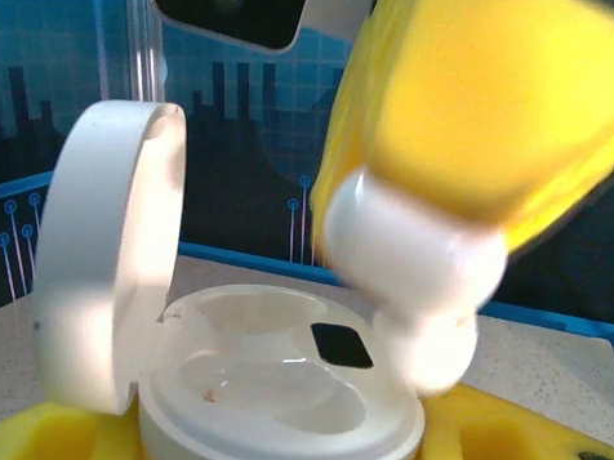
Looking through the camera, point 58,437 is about 2.6 inches away.
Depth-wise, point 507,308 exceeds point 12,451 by 25.2 inches.
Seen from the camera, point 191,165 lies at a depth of 32.3 inches.
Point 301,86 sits 28.1 inches from the camera.
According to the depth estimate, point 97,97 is 28.1 inches from the camera.
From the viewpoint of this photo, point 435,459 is 2.5 inches away.
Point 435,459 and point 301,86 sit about 27.2 inches from each other.
